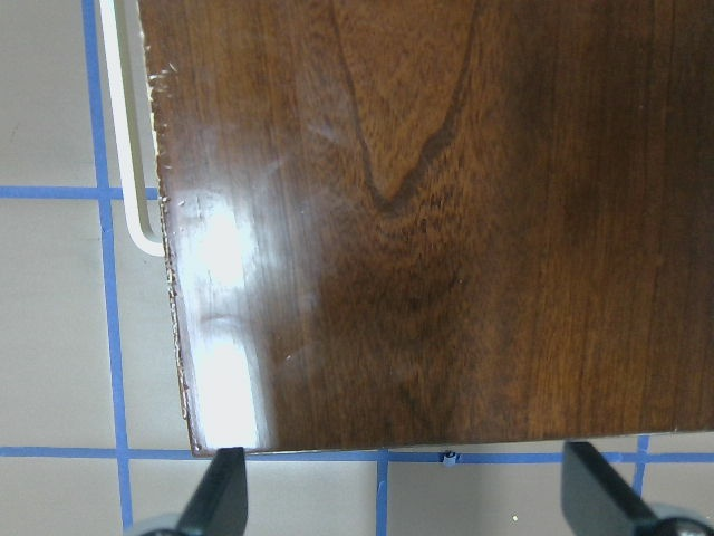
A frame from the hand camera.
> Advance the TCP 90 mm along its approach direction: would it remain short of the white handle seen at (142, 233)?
yes
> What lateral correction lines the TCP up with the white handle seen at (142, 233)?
left 0.13 m
